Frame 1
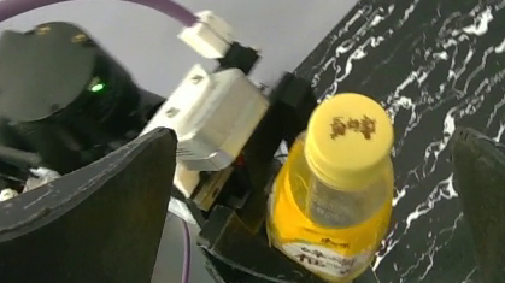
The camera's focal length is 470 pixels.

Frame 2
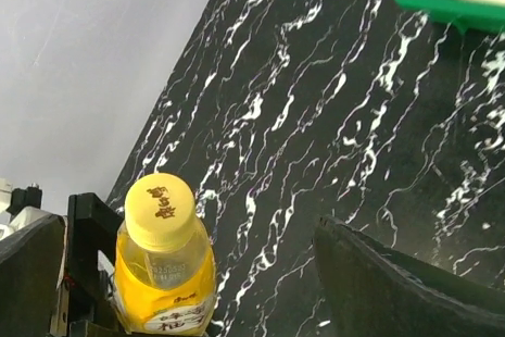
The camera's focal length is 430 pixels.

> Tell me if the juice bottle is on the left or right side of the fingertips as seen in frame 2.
Left.
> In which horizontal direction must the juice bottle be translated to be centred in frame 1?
Left.
